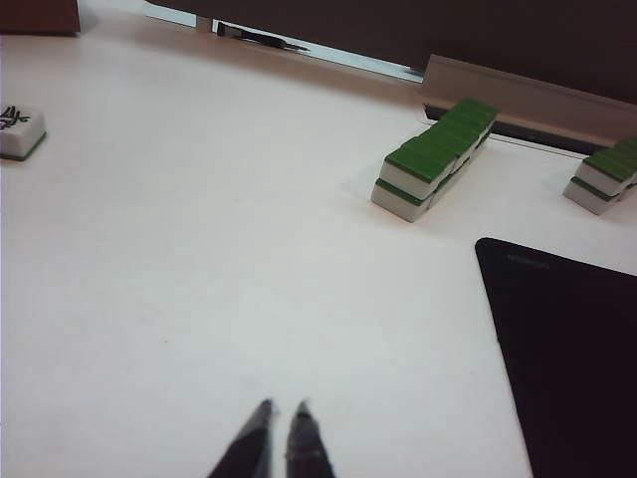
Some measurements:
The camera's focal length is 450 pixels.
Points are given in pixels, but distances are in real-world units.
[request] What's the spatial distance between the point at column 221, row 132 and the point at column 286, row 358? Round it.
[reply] ~26 centimetres
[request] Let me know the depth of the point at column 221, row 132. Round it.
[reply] ~43 centimetres
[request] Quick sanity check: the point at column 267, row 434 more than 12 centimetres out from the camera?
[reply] Yes
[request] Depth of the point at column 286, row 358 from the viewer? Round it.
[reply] ~25 centimetres
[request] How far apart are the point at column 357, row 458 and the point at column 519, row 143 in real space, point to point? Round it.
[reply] ~50 centimetres
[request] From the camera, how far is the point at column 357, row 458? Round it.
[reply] ~21 centimetres
